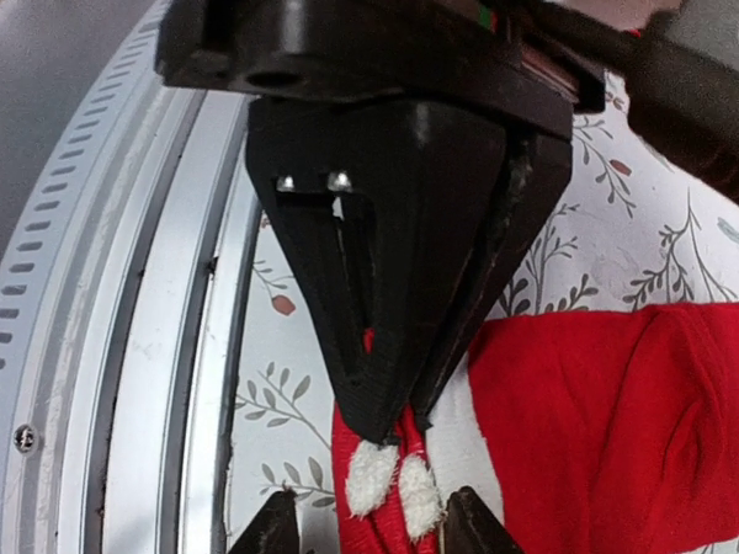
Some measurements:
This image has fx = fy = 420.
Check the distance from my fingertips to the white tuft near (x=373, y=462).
1.2cm.
